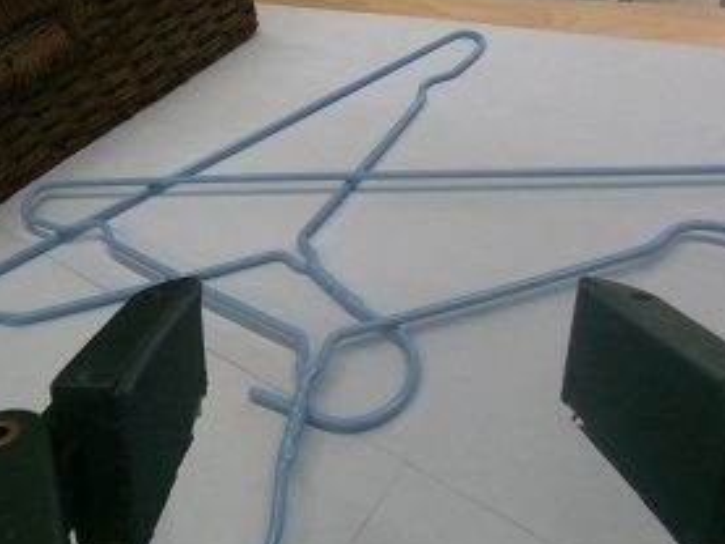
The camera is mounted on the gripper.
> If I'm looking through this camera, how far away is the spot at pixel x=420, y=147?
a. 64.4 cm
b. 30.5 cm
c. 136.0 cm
b.
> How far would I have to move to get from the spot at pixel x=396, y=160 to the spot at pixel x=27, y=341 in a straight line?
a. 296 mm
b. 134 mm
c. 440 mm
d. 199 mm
d.
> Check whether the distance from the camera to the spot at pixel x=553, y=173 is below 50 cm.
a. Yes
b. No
a.
